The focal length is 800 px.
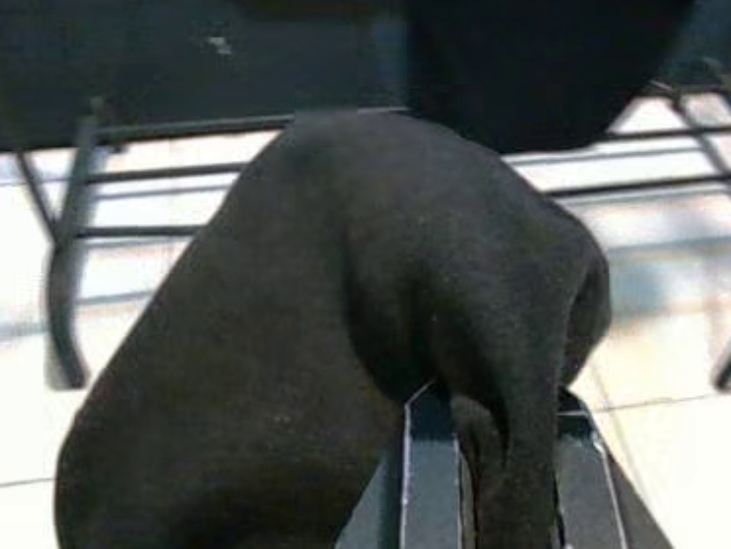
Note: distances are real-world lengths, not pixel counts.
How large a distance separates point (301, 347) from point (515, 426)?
48 mm

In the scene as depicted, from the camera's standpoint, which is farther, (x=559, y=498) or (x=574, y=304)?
(x=574, y=304)

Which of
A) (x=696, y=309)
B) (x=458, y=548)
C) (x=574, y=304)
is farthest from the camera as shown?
(x=696, y=309)

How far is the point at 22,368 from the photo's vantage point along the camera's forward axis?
3.254 ft

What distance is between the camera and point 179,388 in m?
0.127

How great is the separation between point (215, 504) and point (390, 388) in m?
0.031

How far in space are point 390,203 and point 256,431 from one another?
3.9cm

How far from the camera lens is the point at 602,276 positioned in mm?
113

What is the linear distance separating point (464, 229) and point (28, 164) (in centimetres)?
85.8

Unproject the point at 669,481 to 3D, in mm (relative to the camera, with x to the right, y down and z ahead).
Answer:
(340, 232, 861)

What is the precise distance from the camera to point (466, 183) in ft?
0.370

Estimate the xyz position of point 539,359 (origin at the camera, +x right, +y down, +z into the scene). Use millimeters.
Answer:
(19, 9, 84)

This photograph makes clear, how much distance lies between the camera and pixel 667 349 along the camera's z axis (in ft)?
3.243

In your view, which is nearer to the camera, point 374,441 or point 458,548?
point 458,548

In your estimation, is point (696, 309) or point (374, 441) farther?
point (696, 309)

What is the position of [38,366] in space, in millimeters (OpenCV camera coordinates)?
(-396, 113, 993)

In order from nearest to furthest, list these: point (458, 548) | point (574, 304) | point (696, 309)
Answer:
point (458, 548)
point (574, 304)
point (696, 309)

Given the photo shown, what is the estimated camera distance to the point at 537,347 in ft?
0.280

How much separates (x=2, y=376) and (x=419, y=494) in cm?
101.9

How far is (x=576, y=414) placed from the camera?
0.082 metres

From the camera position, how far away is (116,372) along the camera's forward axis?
0.454 ft

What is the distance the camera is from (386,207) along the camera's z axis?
0.114 metres

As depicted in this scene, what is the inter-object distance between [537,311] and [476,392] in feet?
0.040
